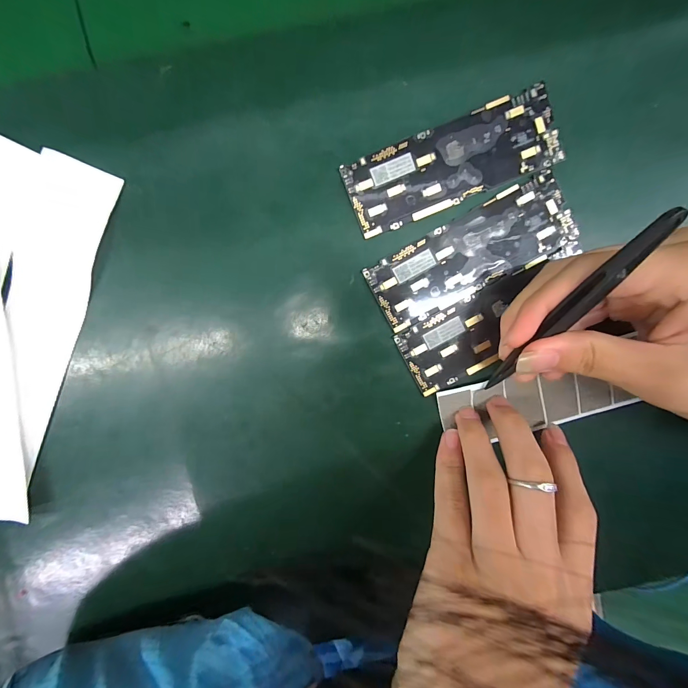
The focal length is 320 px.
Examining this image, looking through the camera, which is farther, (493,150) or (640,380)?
(493,150)

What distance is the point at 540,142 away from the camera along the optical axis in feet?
0.60

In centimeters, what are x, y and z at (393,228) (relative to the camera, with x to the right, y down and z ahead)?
(3.0, -7.0, 19.0)

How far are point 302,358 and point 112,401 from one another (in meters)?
0.12

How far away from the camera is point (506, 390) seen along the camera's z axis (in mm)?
203

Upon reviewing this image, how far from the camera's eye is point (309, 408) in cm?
20.4

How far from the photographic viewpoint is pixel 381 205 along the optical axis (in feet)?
0.61

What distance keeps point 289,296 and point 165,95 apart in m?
0.13

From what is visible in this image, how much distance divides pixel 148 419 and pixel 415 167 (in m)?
0.23

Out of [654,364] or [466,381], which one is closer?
[654,364]

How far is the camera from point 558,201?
7.36 inches

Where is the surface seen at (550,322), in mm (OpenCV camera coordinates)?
(99, -10, 151)

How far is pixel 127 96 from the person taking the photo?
0.17 meters

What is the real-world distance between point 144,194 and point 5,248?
3.60 inches

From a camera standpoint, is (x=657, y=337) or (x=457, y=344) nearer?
(x=657, y=337)

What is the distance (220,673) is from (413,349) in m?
0.19

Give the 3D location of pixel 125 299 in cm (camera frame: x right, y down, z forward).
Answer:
(-13.4, -2.7, 19.3)

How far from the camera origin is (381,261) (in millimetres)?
192

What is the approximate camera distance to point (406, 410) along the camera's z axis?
0.20 m

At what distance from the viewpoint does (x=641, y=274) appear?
0.13 m

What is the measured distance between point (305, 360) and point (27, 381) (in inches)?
7.15
